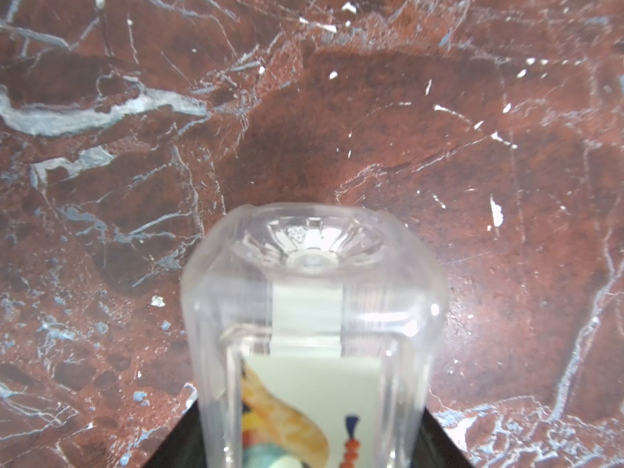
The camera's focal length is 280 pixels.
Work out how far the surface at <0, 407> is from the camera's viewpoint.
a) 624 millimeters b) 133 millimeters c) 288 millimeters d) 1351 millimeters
b)
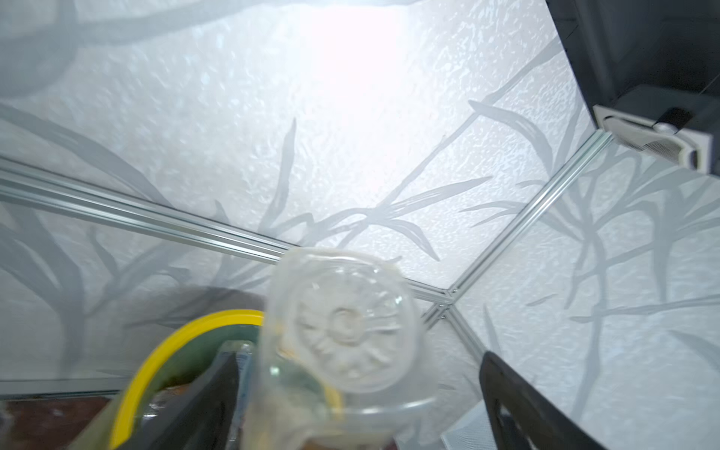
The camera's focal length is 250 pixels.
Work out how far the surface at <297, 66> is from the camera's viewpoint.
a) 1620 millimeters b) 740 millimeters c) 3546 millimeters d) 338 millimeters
d)
